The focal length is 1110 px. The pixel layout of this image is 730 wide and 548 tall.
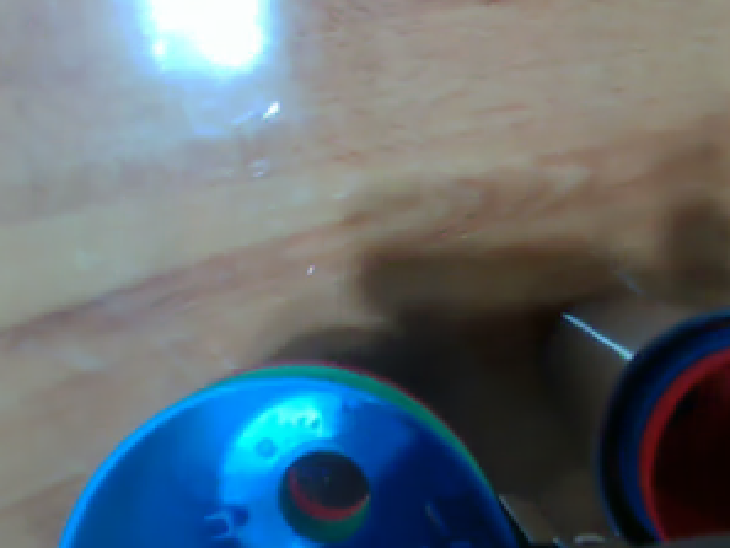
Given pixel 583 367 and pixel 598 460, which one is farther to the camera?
pixel 583 367

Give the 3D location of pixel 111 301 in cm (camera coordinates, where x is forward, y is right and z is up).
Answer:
(44.8, -10.3, -1.1)

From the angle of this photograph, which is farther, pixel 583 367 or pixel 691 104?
pixel 691 104

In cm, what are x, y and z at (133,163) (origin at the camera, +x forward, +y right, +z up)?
(44.0, -9.3, 4.4)

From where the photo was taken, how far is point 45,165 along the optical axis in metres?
0.437

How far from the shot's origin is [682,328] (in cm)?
33.4

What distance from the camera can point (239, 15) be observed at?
43.6 cm

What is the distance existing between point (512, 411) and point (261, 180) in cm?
14.2

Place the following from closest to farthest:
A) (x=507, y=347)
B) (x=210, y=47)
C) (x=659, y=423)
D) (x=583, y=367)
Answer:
1. (x=659, y=423)
2. (x=583, y=367)
3. (x=210, y=47)
4. (x=507, y=347)

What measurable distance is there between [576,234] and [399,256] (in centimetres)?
7.3

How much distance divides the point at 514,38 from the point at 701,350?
172 mm

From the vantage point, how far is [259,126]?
443mm

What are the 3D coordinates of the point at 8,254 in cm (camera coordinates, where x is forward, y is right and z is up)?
(44.1, -14.4, 0.8)

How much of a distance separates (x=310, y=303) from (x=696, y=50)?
185 millimetres

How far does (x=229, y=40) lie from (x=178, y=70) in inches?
0.93

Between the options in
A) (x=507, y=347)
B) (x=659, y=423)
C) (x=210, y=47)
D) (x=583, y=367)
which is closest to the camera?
(x=659, y=423)

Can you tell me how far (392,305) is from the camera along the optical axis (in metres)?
0.458

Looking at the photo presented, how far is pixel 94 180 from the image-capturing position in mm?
440

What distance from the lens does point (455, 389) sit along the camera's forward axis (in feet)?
1.528

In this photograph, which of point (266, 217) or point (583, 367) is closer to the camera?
point (583, 367)

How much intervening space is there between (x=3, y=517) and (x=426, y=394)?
18.3 cm

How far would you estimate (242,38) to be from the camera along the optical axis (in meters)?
0.437

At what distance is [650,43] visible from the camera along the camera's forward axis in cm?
45.2
